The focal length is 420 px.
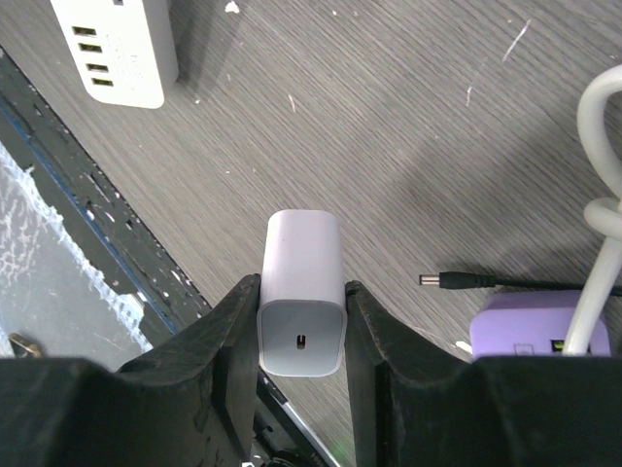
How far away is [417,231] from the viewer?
215 mm

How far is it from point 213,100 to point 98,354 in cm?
35.8

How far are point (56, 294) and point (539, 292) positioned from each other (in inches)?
20.20

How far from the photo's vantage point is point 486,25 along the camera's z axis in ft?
0.56

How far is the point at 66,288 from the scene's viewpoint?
47.5 cm

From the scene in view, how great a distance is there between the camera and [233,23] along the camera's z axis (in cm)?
24.1

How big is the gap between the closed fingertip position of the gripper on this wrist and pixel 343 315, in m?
0.03

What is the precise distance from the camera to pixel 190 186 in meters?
0.30

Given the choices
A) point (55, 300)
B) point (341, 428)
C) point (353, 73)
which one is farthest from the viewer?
point (55, 300)

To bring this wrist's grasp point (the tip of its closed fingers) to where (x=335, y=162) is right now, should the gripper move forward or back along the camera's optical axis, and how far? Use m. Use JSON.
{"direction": "forward", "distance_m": 0.081}

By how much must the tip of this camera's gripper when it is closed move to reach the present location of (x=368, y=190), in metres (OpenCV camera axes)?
(0.033, -0.043, 0.075)

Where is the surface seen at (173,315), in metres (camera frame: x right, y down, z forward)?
(-0.122, 0.073, 0.371)

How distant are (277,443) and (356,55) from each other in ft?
0.91

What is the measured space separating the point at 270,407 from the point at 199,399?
27.1 centimetres

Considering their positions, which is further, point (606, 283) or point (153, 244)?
point (153, 244)

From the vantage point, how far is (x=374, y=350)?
0.08 m

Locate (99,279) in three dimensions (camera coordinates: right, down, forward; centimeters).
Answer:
(-21.3, 4.7, 42.2)

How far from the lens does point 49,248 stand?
46.9 cm

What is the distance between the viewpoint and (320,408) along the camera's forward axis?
0.977 ft

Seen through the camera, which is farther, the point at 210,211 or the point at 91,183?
the point at 91,183

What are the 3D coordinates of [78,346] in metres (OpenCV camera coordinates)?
(-0.283, 0.138, 0.507)

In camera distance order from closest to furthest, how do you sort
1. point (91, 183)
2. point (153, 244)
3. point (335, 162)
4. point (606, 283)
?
point (606, 283) → point (335, 162) → point (153, 244) → point (91, 183)

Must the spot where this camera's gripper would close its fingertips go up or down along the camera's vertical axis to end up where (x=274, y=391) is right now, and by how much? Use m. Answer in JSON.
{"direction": "down", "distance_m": 0.101}

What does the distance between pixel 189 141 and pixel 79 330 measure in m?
0.33

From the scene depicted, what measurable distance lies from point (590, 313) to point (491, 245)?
59mm

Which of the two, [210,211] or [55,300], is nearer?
[210,211]

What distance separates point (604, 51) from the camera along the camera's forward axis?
0.15 metres
